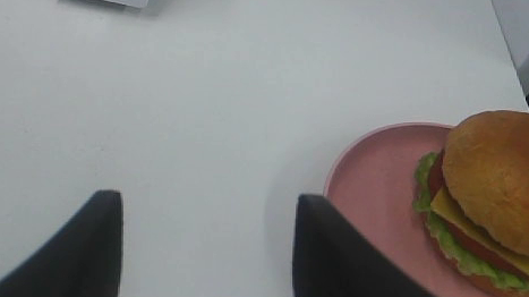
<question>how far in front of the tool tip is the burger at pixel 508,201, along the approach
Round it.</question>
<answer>20 cm</answer>
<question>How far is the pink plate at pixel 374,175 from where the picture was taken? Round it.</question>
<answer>43 cm</answer>
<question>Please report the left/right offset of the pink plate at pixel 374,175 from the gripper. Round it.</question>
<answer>13 cm right</answer>
